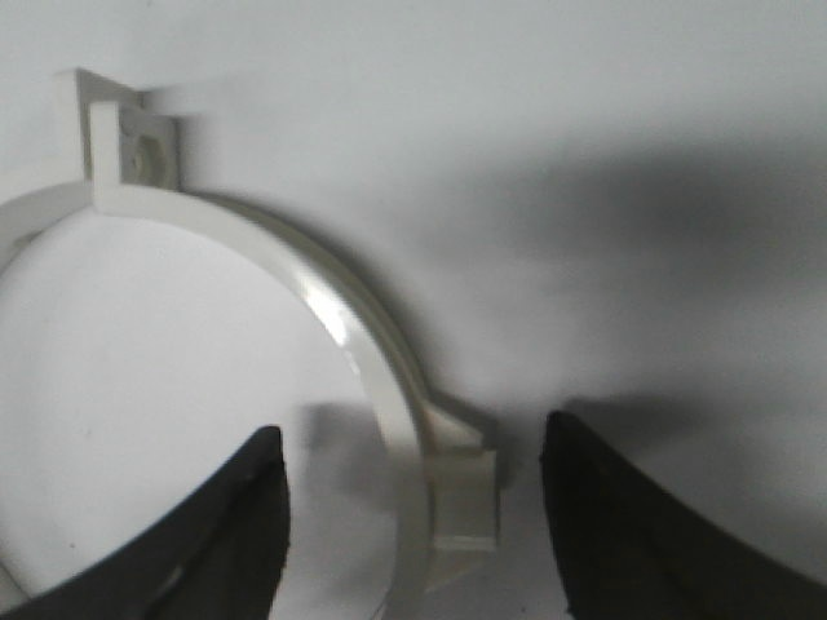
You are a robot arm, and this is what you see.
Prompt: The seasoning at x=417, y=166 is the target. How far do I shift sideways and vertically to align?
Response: I'd need a view that shows the seasoning, and this one doesn't.

